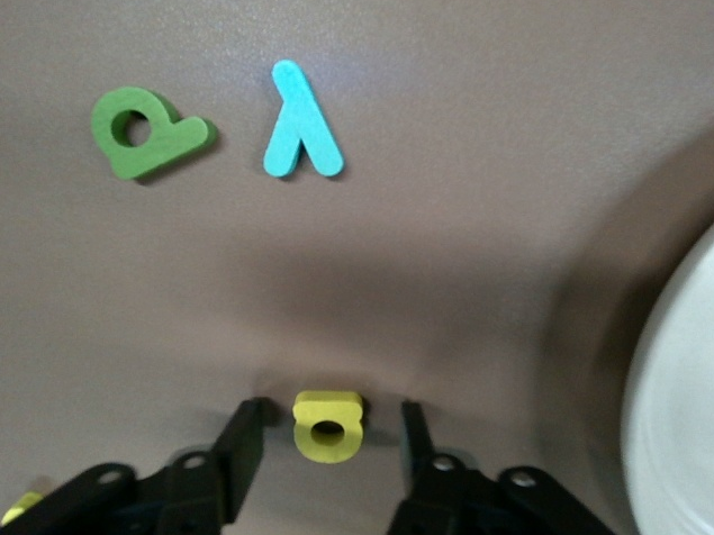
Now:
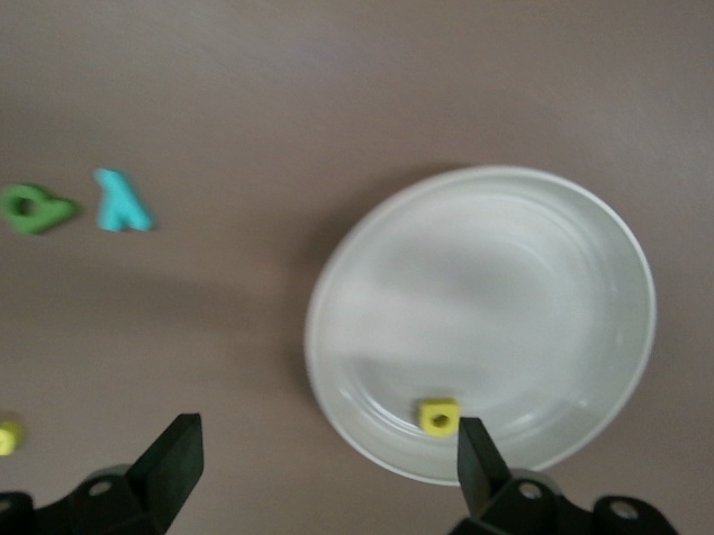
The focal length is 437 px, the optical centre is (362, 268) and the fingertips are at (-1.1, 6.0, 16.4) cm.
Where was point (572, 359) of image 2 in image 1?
out of view
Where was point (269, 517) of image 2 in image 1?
out of view
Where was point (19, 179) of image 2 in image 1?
[126, 80]
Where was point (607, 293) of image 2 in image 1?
out of view
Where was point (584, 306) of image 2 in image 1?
out of view
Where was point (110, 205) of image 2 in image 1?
[286, 127]
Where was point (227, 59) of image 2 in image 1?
out of view
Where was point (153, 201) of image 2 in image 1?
[343, 127]
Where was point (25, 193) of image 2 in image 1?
[140, 105]
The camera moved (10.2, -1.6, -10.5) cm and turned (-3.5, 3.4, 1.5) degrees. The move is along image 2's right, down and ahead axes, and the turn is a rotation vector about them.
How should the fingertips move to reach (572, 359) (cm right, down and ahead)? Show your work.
Same point in image 1: out of view, so can't triangulate
Depth by eye ≈ 27.5 cm
Right of the camera ≈ 13.4 cm
Down from the camera ≈ 5.8 cm
From the fingertips = (right, down, depth) - fingertips = (13.4, 5.8, 27.5) - (-1.1, 6.0, 16.4) = (14.5, -0.2, 11.1) cm
Between the fingers? no
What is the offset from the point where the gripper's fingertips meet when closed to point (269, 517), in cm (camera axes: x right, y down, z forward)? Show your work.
Same point in image 1: out of view, so can't triangulate
Depth by eye ≈ 30.9 cm
Right of the camera ≈ -6.7 cm
Down from the camera ≈ 17.9 cm
From the fingertips = (right, down, depth) - fingertips = (-6.7, 17.9, 30.9) - (-1.1, 6.0, 16.4) = (-5.6, 11.9, 14.5) cm
Between the fingers? no
